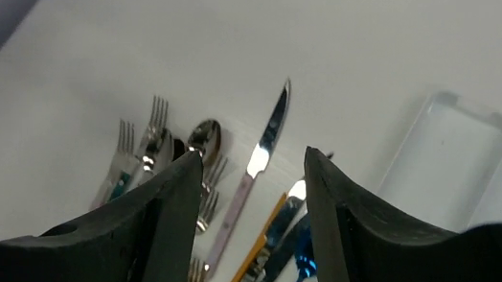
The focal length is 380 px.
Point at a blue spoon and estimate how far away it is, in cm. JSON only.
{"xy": [304, 255], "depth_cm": 37.1}
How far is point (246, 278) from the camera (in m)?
0.38
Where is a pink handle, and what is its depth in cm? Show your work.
Location: (231, 217)
Opposite edges: (207, 273), (249, 175)
Size in the image = sqrt((249 - 207)**2 + (273 - 175)**2) = 107 px
Physical size ~ 10.9 cm
Distance from the camera = focal length * physical size / size in the image = 380 * 10.9 / 107 = 38.7 cm
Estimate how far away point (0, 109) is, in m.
0.53
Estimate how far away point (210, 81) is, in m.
0.46
